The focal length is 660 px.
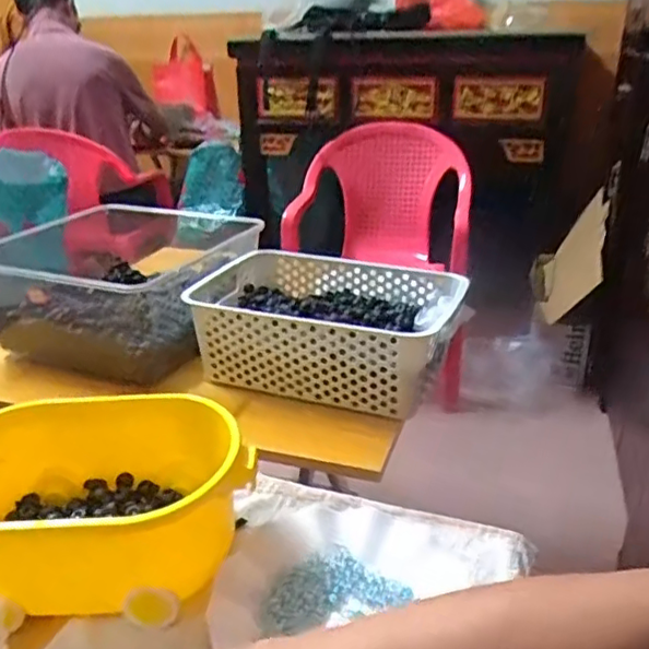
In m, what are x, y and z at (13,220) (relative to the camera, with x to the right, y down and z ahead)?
(-0.728, -0.244, 1.547)

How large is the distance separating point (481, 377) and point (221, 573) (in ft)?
4.234

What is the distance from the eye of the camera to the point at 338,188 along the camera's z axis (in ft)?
5.797

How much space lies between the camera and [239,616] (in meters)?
0.464

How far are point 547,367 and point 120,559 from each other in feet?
4.651

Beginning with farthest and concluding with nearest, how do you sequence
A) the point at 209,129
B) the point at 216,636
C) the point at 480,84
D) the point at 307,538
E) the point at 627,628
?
the point at 209,129 > the point at 480,84 > the point at 307,538 > the point at 216,636 > the point at 627,628

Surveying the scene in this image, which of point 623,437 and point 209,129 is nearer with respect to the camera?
point 623,437

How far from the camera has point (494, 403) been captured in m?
1.717

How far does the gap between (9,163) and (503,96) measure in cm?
126.3

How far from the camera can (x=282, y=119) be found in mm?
1917

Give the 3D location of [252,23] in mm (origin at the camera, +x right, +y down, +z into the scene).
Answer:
(-237, -996, 2186)

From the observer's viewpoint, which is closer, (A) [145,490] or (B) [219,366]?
(A) [145,490]

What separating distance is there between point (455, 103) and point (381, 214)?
0.526 metres

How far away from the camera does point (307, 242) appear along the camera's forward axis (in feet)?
6.017

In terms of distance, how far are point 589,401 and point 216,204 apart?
1.193m

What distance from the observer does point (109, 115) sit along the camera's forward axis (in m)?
2.003

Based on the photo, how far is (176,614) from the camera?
0.472 m

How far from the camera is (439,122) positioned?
186.4 cm

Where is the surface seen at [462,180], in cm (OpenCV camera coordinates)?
(35.2, -36.6, 168.3)

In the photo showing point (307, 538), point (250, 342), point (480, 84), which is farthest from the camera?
point (480, 84)

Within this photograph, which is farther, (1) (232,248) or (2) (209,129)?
(2) (209,129)

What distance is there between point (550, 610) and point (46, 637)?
35.2 cm

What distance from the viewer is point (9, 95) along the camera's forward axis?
6.671ft
